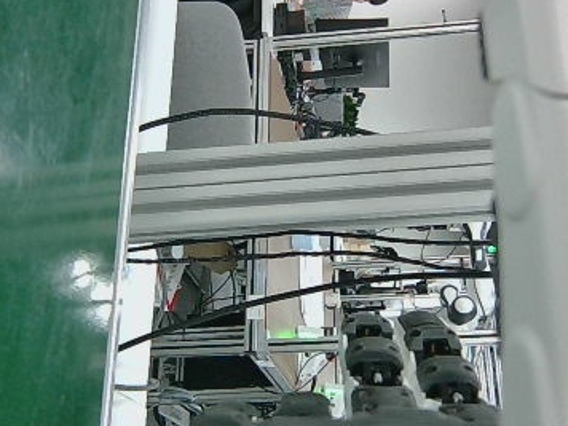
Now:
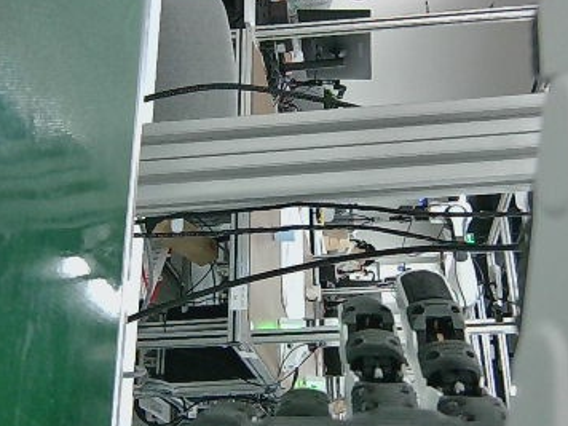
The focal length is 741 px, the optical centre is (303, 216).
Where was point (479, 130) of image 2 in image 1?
[476, 158]
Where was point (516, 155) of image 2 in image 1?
hidden
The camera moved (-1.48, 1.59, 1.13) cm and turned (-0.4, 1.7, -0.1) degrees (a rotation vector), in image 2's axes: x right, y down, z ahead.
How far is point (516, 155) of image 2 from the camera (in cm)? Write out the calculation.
Same point in image 1: hidden, so can't triangulate
Depth ≈ 50.0 cm
